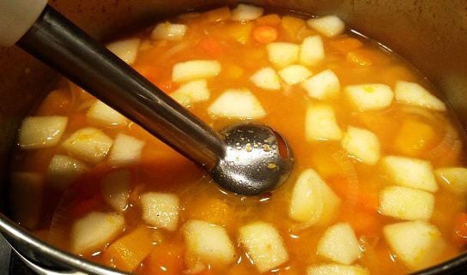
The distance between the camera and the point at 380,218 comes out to 0.51 m.
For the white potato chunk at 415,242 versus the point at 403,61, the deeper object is the point at 403,61.
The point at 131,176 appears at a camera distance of 0.52 m.
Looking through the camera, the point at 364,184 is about 0.52 m away.
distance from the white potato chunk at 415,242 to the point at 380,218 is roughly 0.03 m
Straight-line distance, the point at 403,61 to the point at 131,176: 0.25 m.
